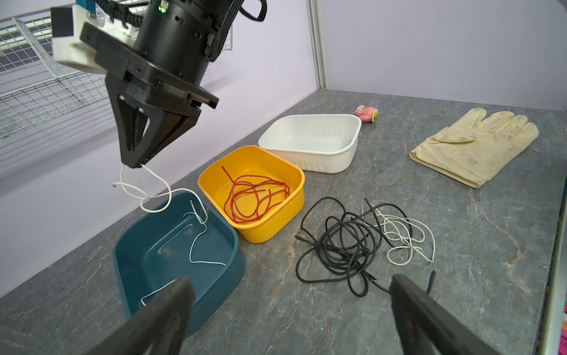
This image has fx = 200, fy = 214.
Camera-to-point (241, 270) range (meters)? Round it. Answer: I'd say 0.32 metres.
From the camera, how far is point (492, 289) (meters)? Round it. Answer: 0.24 metres from the camera.
How far off is point (85, 208) from whoever took this picture (meters)? Round it. Answer: It's roughly 0.51 metres from the lens.
Which is the far one, point (493, 13) or point (297, 24)? Answer: Point (297, 24) is further away.
If I'm looking through this camera, how far away is point (55, 283) (meters)? Round it. Answer: Point (55, 283) sits about 0.42 metres away.
Tell me how far into the scene point (485, 74) sits, measured from the camera. Measure in meters. Round it. Answer: Point (485, 74) sits about 0.52 metres away.
